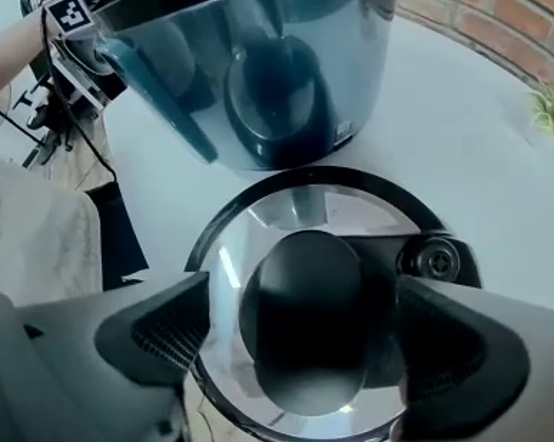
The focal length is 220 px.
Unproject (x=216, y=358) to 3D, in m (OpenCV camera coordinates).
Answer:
(-0.056, 0.128, 0.192)

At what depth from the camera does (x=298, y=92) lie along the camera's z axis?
0.130m

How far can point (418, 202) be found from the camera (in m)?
0.174

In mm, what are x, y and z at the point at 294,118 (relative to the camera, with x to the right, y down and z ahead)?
(12, -78, 152)

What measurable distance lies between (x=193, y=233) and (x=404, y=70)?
35.8 cm

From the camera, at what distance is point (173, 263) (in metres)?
0.239

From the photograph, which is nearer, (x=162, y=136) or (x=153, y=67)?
(x=153, y=67)

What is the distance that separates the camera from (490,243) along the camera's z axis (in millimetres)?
160

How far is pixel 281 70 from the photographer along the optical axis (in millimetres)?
111

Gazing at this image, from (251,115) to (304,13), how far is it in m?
0.078

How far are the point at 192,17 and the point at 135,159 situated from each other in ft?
0.947

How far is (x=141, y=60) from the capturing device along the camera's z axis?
9.7 cm

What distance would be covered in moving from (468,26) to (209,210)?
0.509 meters

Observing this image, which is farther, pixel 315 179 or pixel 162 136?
pixel 162 136

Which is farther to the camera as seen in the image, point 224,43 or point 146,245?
point 146,245

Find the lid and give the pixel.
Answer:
(299, 213)

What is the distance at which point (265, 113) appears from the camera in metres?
0.144

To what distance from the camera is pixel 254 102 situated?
13.3 cm
